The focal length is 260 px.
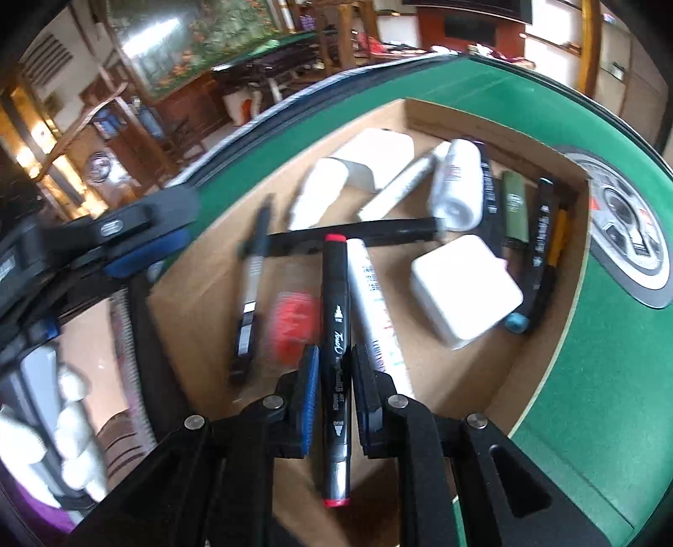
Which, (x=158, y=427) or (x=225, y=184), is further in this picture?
(x=225, y=184)

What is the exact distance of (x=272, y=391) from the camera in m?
0.14

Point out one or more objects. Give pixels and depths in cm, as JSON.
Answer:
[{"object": "green stick", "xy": [515, 206], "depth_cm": 15.0}, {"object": "white charger block", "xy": [465, 290], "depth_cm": 11.9}, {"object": "blurred packet", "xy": [292, 324], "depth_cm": 14.4}, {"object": "white paint marker", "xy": [374, 316], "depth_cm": 12.3}, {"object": "white bottle", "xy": [456, 185], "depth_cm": 14.2}, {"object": "box", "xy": [483, 122], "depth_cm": 17.1}]

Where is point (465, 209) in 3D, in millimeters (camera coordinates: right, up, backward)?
(81, 46, -142)

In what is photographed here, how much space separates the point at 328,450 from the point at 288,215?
167 millimetres

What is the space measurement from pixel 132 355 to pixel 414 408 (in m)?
0.22

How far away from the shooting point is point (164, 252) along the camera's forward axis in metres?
0.09

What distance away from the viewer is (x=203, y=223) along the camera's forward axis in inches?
9.27

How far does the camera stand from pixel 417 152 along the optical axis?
0.690 ft

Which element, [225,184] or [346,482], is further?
[225,184]

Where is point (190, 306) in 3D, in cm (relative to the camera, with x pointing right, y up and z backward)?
(-11.3, -1.7, -18.0)

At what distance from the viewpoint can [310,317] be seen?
143mm

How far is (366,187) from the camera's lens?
190 mm

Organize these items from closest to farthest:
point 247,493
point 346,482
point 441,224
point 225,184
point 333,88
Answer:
point 247,493
point 346,482
point 441,224
point 225,184
point 333,88

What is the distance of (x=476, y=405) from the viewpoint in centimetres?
11.0

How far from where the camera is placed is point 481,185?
150 mm

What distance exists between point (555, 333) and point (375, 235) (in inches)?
4.71

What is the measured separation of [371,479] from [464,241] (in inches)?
5.38
